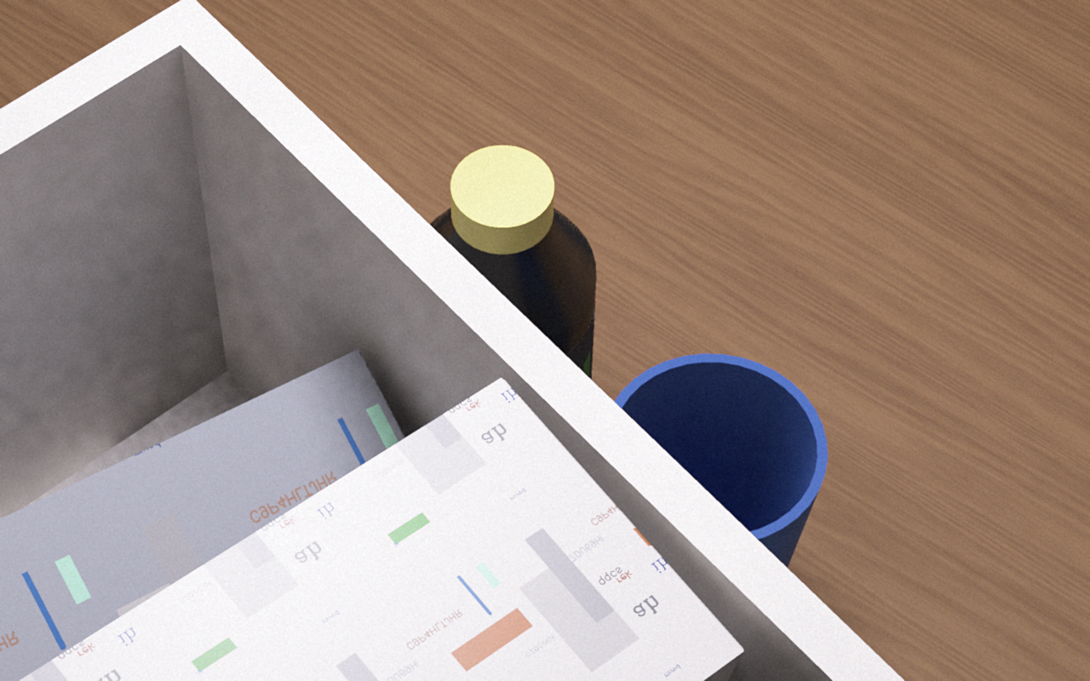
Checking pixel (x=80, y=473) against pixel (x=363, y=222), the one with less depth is pixel (x=363, y=222).
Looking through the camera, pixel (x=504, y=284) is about 31.8in away.
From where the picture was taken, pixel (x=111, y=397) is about 34.9in away.
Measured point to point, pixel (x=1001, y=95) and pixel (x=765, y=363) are 5.9in apart.
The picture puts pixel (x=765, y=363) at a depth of 36.7in.
